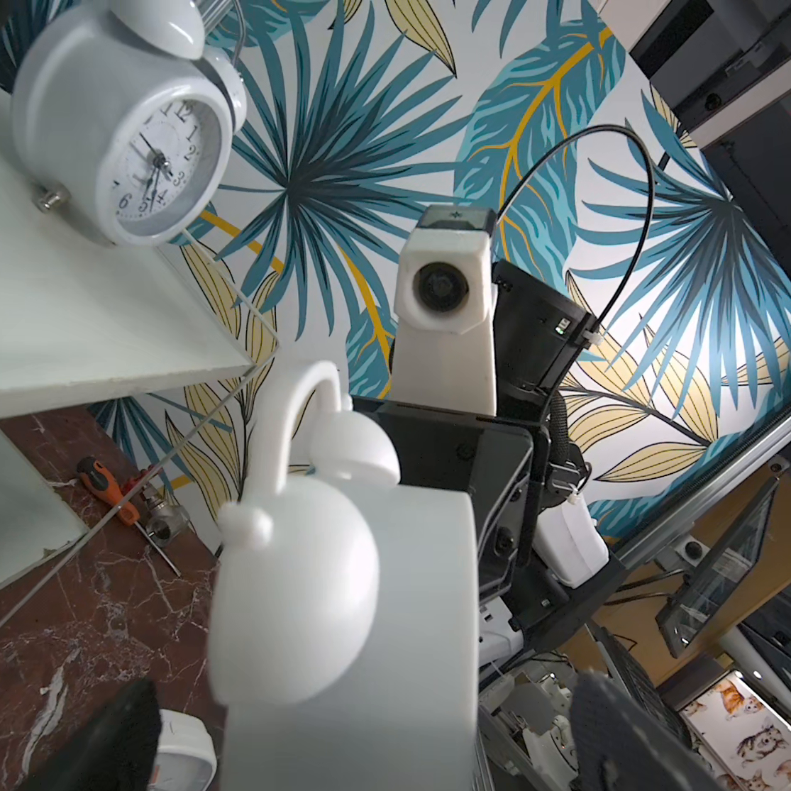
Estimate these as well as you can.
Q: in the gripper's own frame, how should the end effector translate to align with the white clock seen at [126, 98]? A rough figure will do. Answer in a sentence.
The offset is 92 millimeters left and 110 millimeters up.
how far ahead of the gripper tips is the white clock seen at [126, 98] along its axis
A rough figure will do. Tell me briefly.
155 millimeters.
